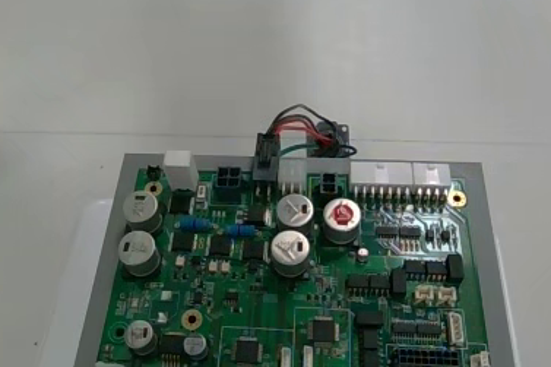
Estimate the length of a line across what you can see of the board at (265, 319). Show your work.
Real size ~ 17.2 cm
Edges: (107, 310), (485, 332)
Size in pixels = sqrt((485 - 107)**2 + (332 - 310)**2) = 379 px
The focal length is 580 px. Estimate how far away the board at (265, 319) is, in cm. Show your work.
Depth = focal length * real size / size in pixels = 580 * 17.2 / 379 = 26.3 cm
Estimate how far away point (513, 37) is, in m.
0.55
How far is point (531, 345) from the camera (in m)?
0.38
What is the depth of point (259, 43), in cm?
57.0
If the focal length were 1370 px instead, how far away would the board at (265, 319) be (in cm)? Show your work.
Depth = focal length * real size / size in pixels = 1370 * 17.2 / 379 = 62.2 cm
